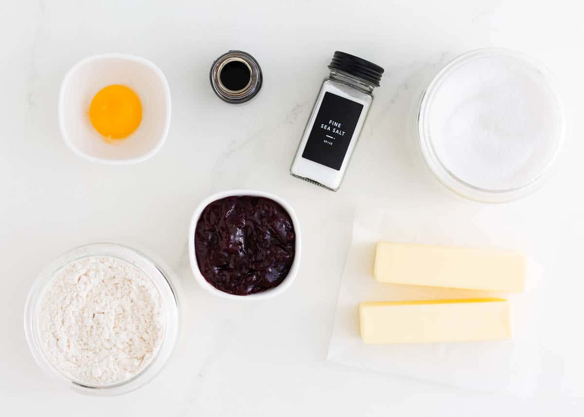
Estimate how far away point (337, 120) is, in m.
0.53
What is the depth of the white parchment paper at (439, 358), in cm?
56.5
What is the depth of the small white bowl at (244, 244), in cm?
49.9
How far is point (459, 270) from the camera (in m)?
0.54
